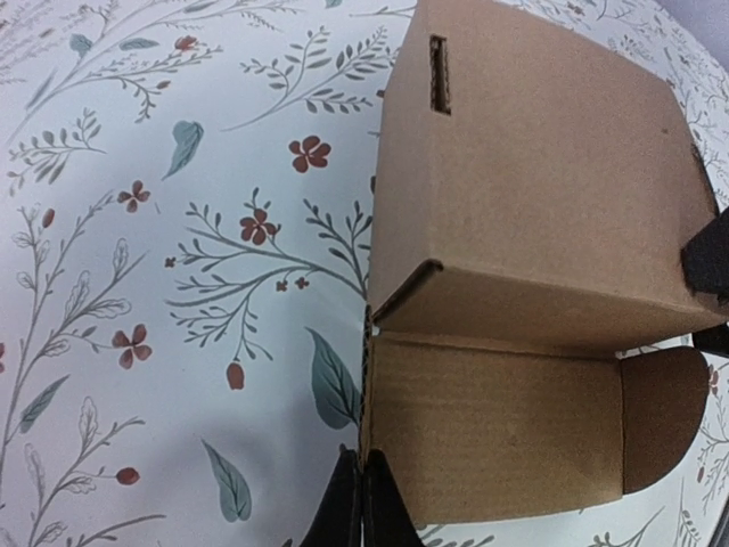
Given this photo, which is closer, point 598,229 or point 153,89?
point 598,229

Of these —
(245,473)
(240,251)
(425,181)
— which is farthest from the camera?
(240,251)

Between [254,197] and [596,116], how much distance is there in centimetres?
11.5

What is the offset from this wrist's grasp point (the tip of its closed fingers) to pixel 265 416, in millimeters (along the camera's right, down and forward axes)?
(-29, -8, 16)

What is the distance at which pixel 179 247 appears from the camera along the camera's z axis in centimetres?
12.2

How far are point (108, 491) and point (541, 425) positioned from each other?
0.472 feet

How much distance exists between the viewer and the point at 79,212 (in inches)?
4.68

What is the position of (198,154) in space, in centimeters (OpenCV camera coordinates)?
(-6.2, -4.3, 13.5)

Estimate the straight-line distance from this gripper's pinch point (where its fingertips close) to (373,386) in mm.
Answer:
26

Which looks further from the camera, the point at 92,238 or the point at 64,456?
the point at 92,238

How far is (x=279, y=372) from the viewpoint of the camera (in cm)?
11.4

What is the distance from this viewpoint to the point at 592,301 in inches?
3.06

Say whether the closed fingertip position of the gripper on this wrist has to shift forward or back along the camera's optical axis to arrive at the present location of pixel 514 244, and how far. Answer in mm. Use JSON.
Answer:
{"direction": "back", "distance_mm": 20}

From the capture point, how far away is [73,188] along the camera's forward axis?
0.121 m

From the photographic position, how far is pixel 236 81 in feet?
0.492

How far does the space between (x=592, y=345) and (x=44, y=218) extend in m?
0.208

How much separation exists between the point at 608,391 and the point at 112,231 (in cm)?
19.4

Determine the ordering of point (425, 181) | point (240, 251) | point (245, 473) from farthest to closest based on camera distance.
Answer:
point (240, 251)
point (245, 473)
point (425, 181)

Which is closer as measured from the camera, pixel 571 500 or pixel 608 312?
pixel 608 312

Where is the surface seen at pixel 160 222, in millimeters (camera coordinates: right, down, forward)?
(-71, -16, 123)

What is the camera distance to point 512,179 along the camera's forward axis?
0.253 feet

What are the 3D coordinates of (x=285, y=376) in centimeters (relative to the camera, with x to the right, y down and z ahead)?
(-2.3, 3.3, 11.4)

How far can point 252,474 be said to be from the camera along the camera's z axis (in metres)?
0.102

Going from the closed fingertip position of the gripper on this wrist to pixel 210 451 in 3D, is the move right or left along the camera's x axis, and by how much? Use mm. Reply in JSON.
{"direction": "left", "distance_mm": 46}

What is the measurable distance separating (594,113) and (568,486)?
123 mm

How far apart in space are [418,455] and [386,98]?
0.129 metres

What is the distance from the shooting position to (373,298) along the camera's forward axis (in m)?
0.114
